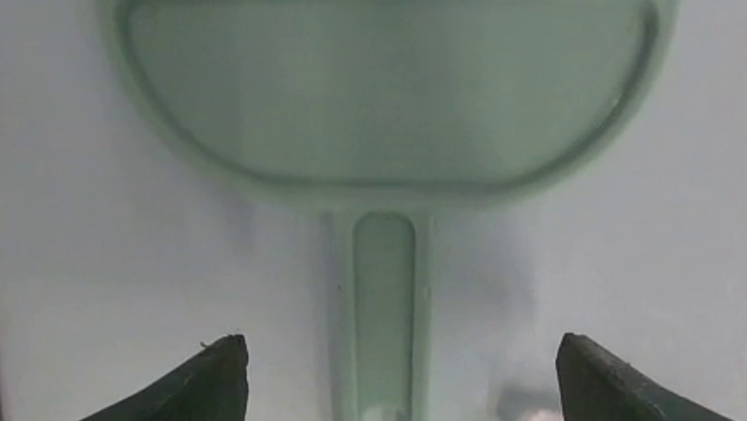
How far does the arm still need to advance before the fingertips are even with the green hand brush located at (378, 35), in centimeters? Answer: about 4.7 centimeters
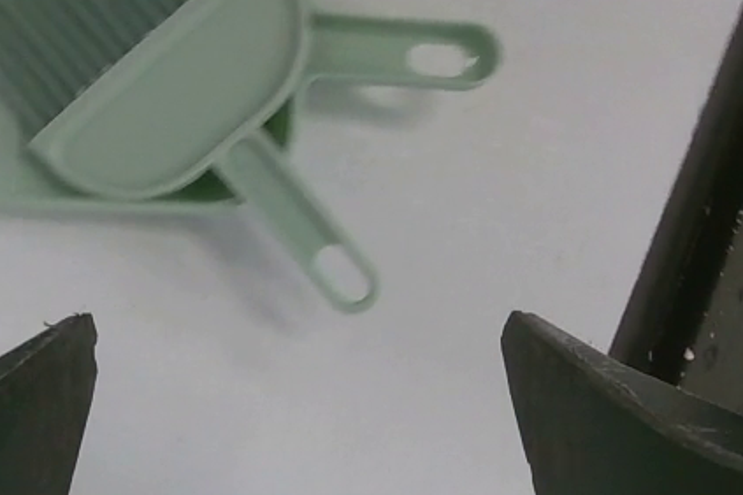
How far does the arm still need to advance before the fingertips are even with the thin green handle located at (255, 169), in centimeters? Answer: about 10.6 centimeters
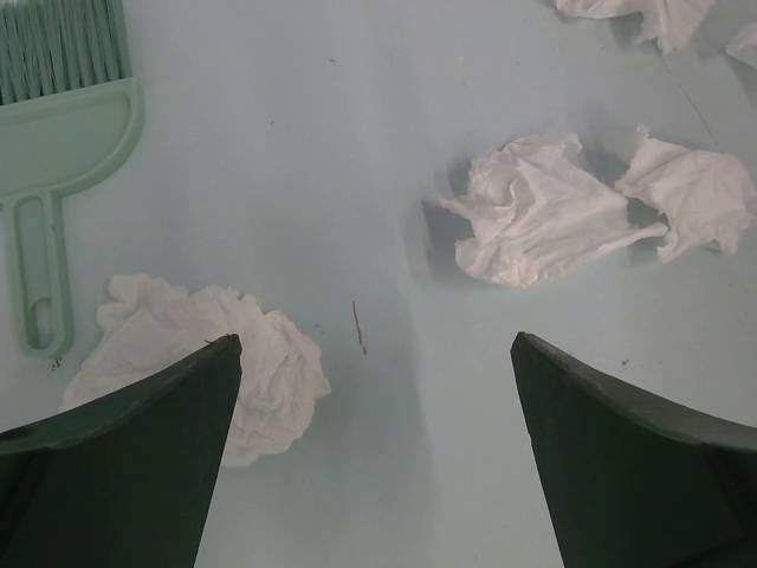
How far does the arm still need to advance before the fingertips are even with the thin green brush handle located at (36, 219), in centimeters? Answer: about 8.5 centimeters
